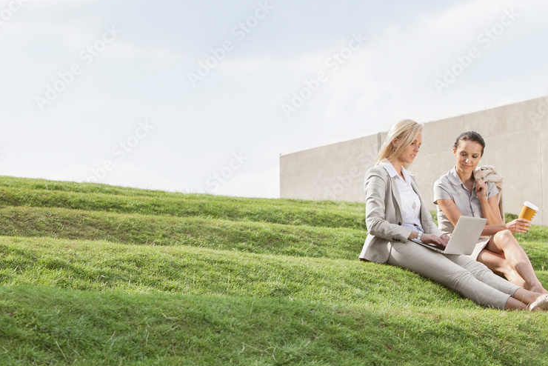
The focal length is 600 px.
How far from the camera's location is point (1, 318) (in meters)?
4.35

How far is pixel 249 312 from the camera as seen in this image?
16.5 ft

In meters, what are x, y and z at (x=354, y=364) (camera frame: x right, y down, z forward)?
(0.61, 1.37, 4.54)

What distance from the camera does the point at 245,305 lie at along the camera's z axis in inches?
203

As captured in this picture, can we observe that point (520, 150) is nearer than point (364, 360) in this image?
No

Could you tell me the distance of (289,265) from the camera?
24.1ft

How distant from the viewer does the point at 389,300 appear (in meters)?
6.63

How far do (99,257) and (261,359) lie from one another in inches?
121

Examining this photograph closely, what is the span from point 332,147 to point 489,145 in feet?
29.1

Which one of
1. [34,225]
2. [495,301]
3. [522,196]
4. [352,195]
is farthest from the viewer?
[352,195]

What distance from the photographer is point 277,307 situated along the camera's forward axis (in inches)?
205

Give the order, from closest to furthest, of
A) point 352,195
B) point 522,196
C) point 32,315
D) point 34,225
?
point 32,315 → point 34,225 → point 522,196 → point 352,195

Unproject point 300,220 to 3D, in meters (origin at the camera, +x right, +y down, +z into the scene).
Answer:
(0.53, 0.76, 12.21)

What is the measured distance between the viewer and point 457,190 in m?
7.40

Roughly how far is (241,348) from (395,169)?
137 inches

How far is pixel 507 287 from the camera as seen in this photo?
6.36 meters

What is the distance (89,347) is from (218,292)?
7.33 ft

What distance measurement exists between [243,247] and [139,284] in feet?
9.72

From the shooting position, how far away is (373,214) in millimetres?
6891

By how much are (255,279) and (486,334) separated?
103 inches

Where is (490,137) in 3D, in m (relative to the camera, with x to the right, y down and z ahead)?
(7.62, -1.60, 21.27)

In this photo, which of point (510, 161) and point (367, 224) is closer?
point (367, 224)

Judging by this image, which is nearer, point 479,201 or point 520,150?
point 479,201
